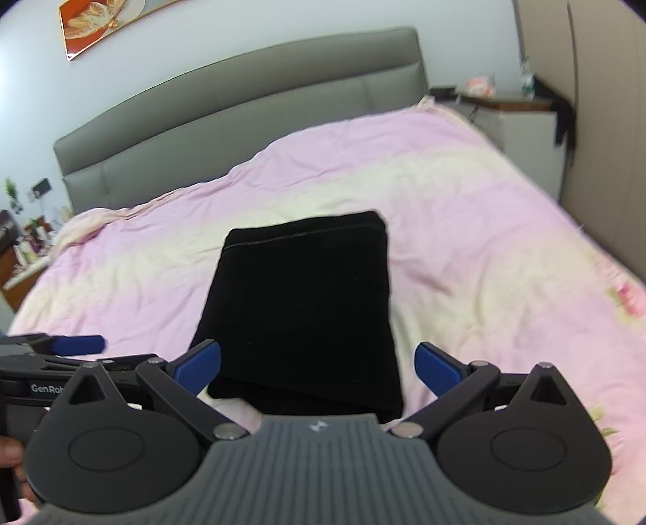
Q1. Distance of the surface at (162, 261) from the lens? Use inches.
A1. 28.3 in

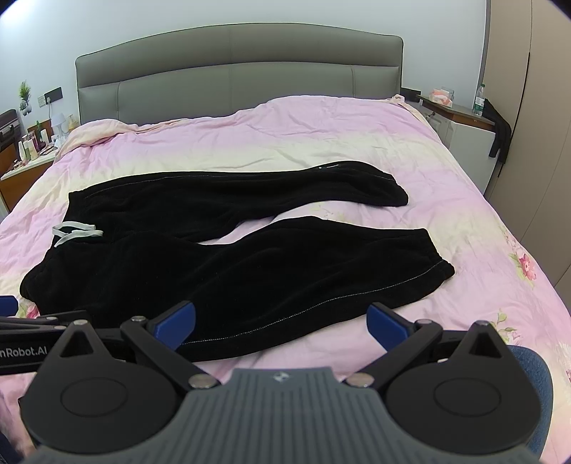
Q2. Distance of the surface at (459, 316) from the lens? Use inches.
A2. 16.0 in

